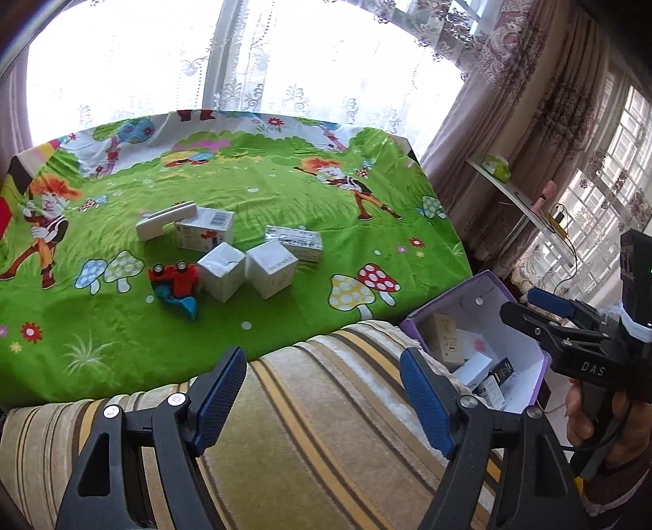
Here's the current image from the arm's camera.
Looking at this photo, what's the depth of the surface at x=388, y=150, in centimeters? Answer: It's roughly 54.8 cm from the lens.
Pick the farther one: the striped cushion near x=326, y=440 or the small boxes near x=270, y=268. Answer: the small boxes
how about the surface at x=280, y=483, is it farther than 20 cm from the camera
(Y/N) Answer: N.
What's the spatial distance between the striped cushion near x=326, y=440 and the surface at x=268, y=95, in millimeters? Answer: Somewhere around 803 mm.
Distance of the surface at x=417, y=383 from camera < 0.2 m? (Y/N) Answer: Y.
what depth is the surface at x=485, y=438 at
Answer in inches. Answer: I'd say 2.0 in.
